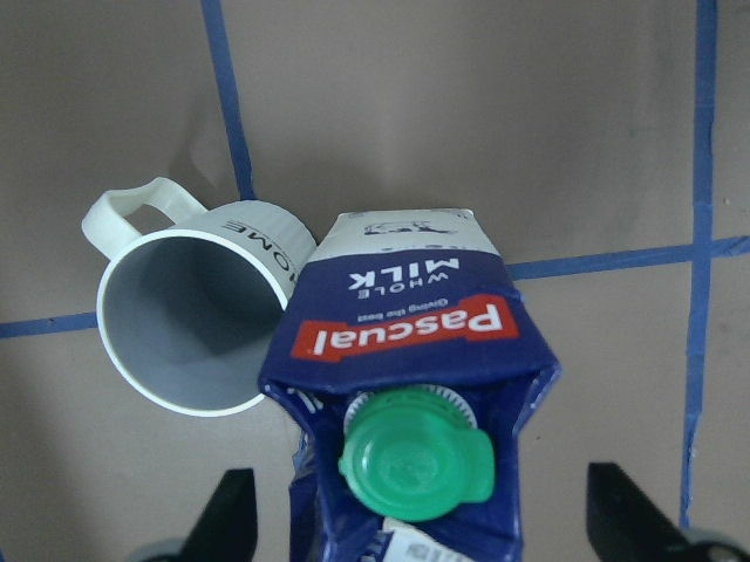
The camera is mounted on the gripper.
claw tip to the cup near [193, 295] distance:
18.9 cm.
Hand cam up/down from the tool axis for the green cap:
Up.
fingertip-to-green cap lateral offset:
Left by 0.3 cm.
